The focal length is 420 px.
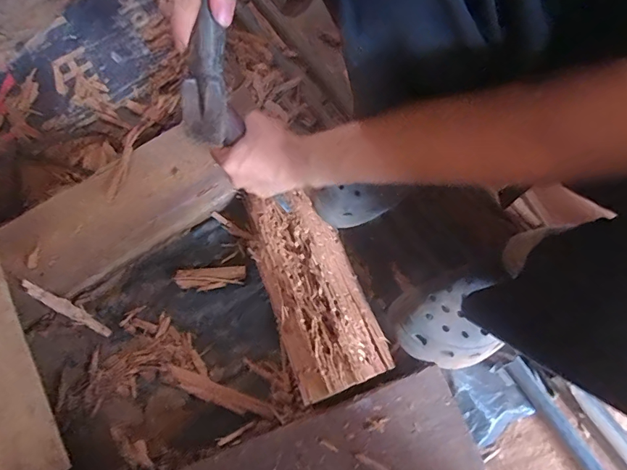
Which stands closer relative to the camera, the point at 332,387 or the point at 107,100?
the point at 332,387

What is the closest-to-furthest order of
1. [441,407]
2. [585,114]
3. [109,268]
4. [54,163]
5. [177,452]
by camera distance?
[585,114] < [441,407] < [177,452] < [109,268] < [54,163]

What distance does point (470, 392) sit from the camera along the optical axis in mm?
515

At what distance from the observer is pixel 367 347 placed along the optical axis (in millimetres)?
482

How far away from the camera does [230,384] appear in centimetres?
53.4

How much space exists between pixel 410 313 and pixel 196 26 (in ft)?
1.139

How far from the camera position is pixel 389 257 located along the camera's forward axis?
1.863ft

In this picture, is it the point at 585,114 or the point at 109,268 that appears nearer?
the point at 585,114

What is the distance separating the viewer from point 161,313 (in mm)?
570

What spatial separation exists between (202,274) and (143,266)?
86 millimetres

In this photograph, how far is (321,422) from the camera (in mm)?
455

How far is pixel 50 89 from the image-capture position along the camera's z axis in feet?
2.347

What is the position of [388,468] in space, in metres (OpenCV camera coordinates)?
(0.078, 0.241, 0.437)

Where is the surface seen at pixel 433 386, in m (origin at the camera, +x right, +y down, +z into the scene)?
(0.130, 0.163, 0.457)

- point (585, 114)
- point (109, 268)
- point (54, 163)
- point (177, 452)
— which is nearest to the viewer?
point (585, 114)

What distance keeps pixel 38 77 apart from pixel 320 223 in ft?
1.863

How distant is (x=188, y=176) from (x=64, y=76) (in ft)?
1.182

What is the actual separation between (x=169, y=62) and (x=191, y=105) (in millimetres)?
487

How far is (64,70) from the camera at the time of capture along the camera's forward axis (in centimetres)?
72.4

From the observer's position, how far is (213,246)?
0.605m

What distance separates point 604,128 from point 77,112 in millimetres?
738

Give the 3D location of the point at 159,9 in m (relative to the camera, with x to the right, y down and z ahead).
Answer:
(-0.270, -0.396, 0.742)

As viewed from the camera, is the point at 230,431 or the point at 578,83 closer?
the point at 578,83
